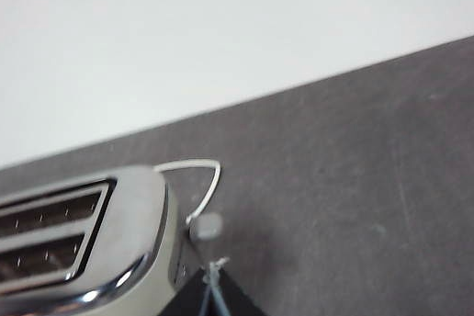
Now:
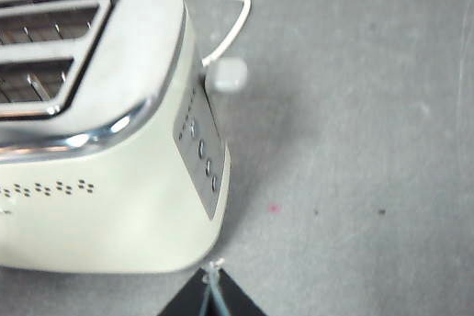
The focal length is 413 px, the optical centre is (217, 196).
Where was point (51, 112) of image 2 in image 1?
[68, 277]
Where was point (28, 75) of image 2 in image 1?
[46, 252]
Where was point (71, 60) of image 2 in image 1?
[82, 234]
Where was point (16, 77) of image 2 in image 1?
[36, 255]
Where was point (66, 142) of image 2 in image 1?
[80, 300]
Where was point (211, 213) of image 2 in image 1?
out of view
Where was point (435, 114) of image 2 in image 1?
[390, 231]
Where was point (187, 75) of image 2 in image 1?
[175, 232]
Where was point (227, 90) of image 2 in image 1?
[210, 238]
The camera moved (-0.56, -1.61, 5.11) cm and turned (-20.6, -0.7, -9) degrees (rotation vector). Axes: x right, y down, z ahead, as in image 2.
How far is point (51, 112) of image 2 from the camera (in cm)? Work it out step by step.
Match in image 1: (68, 277)
Lens distortion: small
Corrected for the turn = (68, 277) rotated by (20.6, 0.7, 9) degrees = (74, 103)
Parallax in x = 74 - 51 = 23 px
Pixels from centre = 74 - 217 = -143 px
Depth = (focal length × move right - pixels from centre × move ahead) / parallax = (413 × (-0.56) - (-143) × 5.11) / 23 = (-231.28 - (-730.73)) / 23 = 499.45 / 23 = 21.7 cm
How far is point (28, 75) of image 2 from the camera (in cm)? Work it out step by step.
Match in image 1: (46, 252)
Lens distortion: small
Corrected for the turn = (46, 252) rotated by (20.6, 0.7, 9) degrees = (52, 74)
Parallax in x = 52 - 28 = 24 px
Pixels from centre = 52 - 217 = -165 px
Depth = (focal length × move right - pixels from centre × move ahead) / parallax = (413 × (-0.56) - (-165) × 5.11) / 24 = (-231.28 - (-843.15)) / 24 = 611.87 / 24 = 25.5 cm
